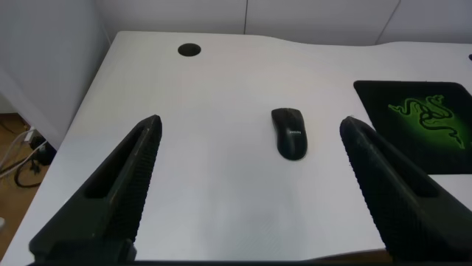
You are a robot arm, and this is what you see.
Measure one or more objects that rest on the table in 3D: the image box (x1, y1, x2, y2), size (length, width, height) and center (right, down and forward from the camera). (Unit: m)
black computer mouse: [271, 108, 308, 160], [0.097, 0.053, 0.034], [0.097, 0.002, 0.440] m

